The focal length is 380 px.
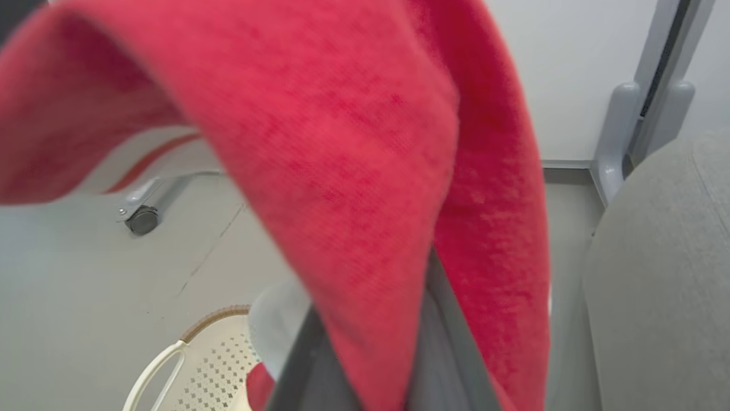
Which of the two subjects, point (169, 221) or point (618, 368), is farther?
point (169, 221)

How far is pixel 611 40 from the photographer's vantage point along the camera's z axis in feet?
1.67

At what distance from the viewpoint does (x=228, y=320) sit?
0.48 meters

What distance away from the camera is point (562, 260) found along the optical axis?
24.50 inches

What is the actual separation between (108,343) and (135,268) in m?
0.16

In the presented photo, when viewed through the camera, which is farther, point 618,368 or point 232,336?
point 232,336

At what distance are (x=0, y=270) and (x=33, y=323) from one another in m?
0.23

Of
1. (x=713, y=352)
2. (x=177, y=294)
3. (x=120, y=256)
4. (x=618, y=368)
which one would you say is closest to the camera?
(x=713, y=352)

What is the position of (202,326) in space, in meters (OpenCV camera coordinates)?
(-0.197, 0.147, 0.470)

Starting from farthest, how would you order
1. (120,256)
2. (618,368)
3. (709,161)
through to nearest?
(120,256) > (618,368) > (709,161)

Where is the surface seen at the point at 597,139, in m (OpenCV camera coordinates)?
(0.419, -0.118, 0.634)

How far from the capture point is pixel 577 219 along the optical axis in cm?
67.4

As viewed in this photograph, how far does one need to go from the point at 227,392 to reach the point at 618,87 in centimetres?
74.3

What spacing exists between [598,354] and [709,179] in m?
0.21

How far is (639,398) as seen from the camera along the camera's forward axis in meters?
0.28

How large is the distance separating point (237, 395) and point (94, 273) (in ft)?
1.52

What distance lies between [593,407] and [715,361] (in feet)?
1.03

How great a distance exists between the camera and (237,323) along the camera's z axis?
19.19 inches

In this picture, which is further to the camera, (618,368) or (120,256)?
(120,256)

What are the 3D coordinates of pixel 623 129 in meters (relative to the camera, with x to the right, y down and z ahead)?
(0.447, -0.132, 0.602)

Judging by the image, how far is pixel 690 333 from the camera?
0.24 m

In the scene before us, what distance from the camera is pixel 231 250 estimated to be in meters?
0.76

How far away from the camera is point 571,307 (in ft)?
1.85
